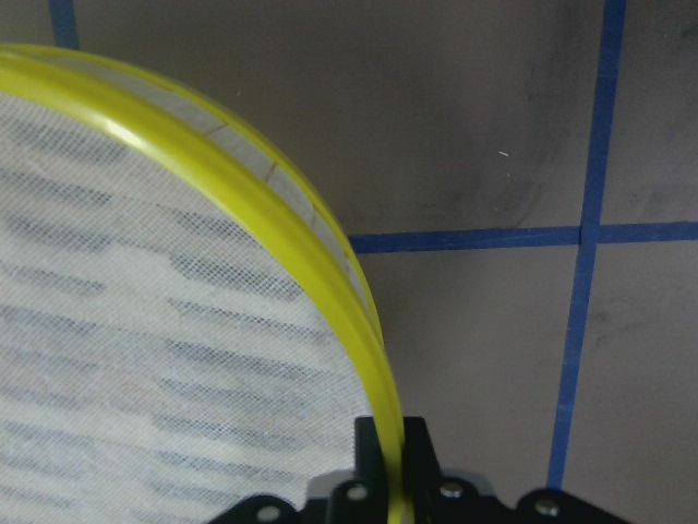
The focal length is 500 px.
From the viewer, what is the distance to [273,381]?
16.4cm

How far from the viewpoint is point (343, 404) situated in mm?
162

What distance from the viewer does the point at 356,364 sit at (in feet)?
0.413

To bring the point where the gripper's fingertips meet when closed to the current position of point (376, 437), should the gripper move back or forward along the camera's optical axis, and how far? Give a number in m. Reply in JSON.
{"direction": "back", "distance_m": 0.019}

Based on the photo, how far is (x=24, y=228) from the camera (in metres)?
0.149

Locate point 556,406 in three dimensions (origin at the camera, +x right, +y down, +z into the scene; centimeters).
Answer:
(11.6, 8.5, 29.0)

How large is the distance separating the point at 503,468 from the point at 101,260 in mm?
255

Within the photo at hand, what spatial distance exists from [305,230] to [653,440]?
290 millimetres

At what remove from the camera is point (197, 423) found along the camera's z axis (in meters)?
0.170

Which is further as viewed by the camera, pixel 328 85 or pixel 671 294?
pixel 671 294

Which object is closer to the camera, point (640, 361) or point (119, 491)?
point (119, 491)

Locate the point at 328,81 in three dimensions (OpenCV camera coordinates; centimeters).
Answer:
(-1.2, -8.0, 22.7)

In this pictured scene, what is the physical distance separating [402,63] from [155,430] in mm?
180

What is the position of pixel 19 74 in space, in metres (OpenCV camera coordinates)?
(-0.068, -0.037, 0.101)

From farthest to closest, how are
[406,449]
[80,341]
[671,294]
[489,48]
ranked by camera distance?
[671,294]
[489,48]
[80,341]
[406,449]

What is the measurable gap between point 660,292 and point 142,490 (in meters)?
0.265

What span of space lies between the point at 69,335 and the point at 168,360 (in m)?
0.032

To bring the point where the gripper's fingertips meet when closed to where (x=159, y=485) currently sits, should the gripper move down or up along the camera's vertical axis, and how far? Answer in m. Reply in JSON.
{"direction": "down", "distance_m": 0.020}

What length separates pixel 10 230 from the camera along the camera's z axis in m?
0.149

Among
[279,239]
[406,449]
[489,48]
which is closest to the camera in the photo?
[279,239]

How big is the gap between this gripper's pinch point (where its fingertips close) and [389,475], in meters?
0.020

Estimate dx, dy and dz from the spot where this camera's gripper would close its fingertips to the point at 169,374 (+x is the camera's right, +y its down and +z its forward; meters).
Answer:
(-0.072, -0.022, 0.005)

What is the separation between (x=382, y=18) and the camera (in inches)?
8.67

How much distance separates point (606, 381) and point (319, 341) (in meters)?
0.207

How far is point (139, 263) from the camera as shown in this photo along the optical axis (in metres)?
0.152

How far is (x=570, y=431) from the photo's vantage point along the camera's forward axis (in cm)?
29.6

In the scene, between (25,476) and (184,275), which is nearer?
(184,275)
